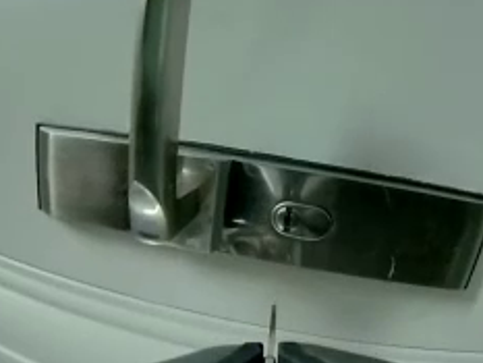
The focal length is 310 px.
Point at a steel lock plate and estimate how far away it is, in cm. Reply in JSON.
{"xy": [411, 231], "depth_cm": 18.3}
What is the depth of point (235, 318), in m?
0.226
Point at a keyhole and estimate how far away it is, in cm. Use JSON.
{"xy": [301, 220], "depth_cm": 18.8}
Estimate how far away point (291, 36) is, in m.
0.171
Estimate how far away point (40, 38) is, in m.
0.183
